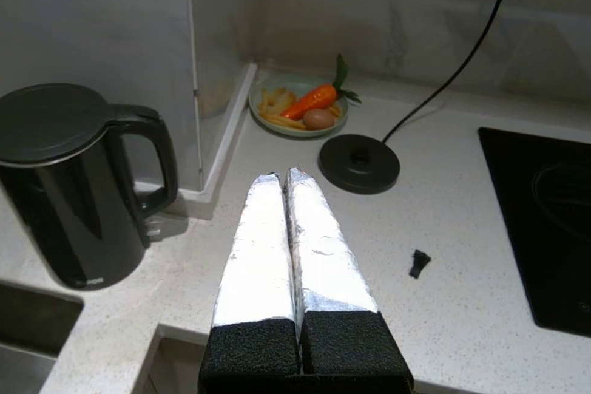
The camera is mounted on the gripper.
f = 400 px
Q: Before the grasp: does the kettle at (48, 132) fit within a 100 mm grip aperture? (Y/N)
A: N
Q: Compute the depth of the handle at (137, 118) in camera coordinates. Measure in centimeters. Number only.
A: 40.1
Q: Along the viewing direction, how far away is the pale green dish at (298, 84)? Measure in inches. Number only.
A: 32.9
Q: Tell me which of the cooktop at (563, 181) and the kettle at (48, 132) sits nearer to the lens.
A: kettle
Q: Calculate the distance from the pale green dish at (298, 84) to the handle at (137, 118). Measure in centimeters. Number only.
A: 51.6
